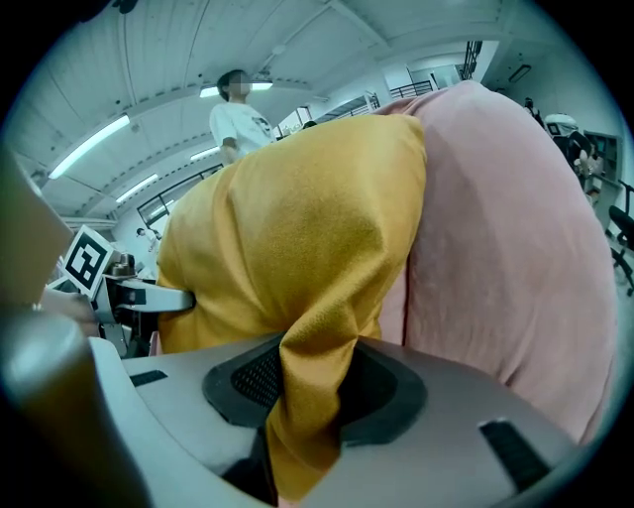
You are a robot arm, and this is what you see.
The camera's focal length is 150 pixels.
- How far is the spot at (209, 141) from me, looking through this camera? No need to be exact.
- 267 cm.
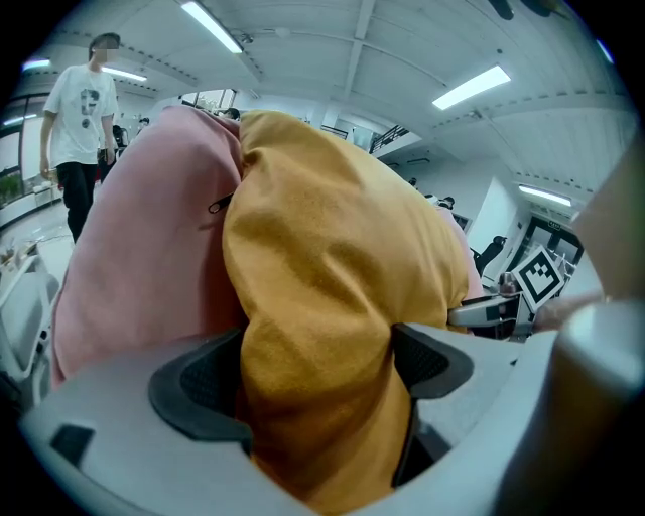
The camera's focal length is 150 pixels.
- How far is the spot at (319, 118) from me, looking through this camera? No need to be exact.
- 240 cm.
